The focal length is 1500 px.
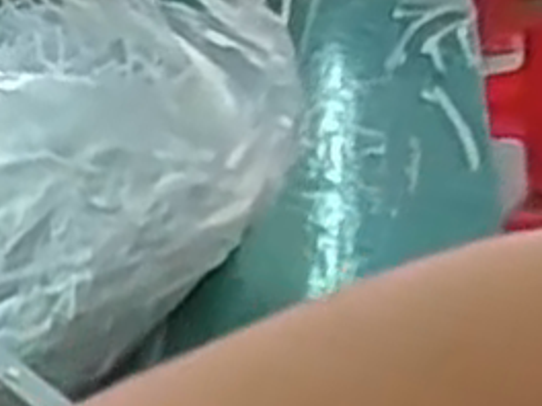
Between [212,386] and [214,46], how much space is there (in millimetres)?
326

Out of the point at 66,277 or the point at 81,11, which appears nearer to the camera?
the point at 66,277

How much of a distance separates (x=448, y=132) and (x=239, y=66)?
121mm

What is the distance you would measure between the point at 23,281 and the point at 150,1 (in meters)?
0.168

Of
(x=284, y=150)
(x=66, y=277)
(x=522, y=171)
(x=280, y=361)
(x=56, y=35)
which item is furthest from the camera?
(x=522, y=171)

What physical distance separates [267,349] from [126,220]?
0.211 meters

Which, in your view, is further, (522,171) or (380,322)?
(522,171)

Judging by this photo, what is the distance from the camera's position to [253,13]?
0.616 meters

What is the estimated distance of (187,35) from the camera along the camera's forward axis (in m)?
0.637

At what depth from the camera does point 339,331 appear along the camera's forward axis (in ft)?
1.134

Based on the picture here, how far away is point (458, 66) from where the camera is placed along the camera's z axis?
2.520 ft

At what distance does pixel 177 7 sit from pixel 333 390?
12.86 inches

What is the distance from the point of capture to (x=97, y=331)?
520mm

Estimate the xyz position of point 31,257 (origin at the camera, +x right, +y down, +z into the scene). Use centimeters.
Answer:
(-8.1, 1.8, 50.5)

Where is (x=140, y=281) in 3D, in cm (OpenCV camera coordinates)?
(-4.6, 2.8, 53.1)

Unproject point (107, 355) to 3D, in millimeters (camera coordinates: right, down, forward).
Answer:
(-57, 54, 529)

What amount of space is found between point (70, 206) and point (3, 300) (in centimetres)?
4.4

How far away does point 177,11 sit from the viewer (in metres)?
0.632

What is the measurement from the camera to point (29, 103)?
524 millimetres

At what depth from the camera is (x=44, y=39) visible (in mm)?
627

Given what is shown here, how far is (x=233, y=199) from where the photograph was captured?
22.03 inches

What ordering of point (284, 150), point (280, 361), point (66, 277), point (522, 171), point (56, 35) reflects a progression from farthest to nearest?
point (522, 171)
point (56, 35)
point (284, 150)
point (66, 277)
point (280, 361)

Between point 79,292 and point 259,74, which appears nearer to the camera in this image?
point 79,292
